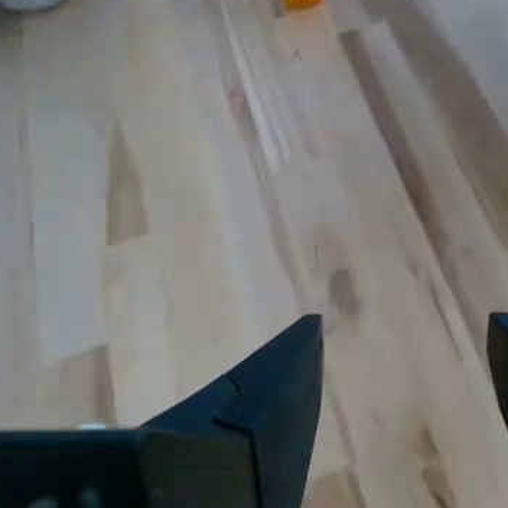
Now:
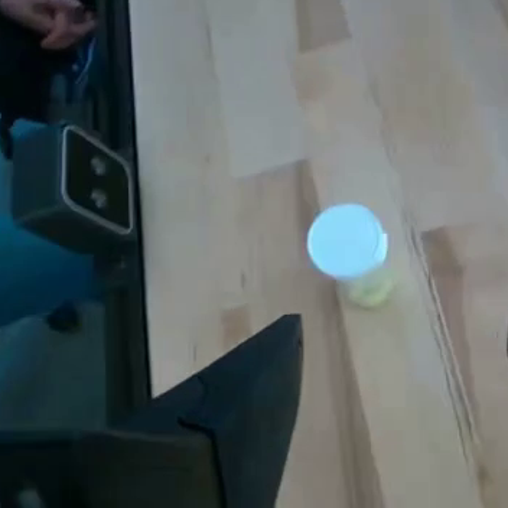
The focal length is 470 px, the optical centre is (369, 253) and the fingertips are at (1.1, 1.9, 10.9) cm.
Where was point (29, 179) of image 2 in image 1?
out of view
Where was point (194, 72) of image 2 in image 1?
[17, 262]
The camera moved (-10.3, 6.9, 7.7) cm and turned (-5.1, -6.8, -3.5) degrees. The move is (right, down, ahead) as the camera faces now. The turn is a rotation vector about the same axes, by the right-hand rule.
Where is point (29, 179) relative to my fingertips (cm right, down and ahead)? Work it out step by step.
In image 1: out of view, so can't triangulate
Estimated depth ≈ 19.5 cm
Right of the camera ≈ -14.3 cm
Down from the camera ≈ -3.1 cm
Offset = (right, down, depth) − fingertips = (-14.3, -3.1, 19.5) − (1.1, 1.9, 10.9) = (-15.4, -5.0, 8.6) cm
Would closing now pinch that exact spot? no
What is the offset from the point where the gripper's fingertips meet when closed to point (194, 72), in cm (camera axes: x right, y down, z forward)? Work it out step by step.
In image 1: (17, 262)
Lens distortion: small
Corrected for the turn = (17, 262) rotated by (5.1, 6.8, 3.5) degrees = (97, 203)
Disparity in y = 203 − 72 = 131 px
Pixels from centre = 203 − 253 = -50 px
Depth = (focal length × move down − pixels from centre × move ahead) ÷ disparity = (470 × 6.9 − (-50) × 7.7) ÷ 131 = (3243 − (-385)) ÷ 131 = 3628 ÷ 131 = 27.7 cm
Right of the camera = (x − centre x) × depth ÷ focal length = (194 − 369) × 27.7 ÷ 470 = -10.3 cm
Down from the camera = (y − centre y) × depth ÷ focal length = (72 − 253) × 27.7 ÷ 470 = -10.7 cm
Offset = (right, down, depth) − fingertips = (-10.3, -10.7, 27.7) − (1.1, 1.9, 10.9) = (-11.4, -12.6, 16.8) cm
Would closing now pinch that exact spot? no
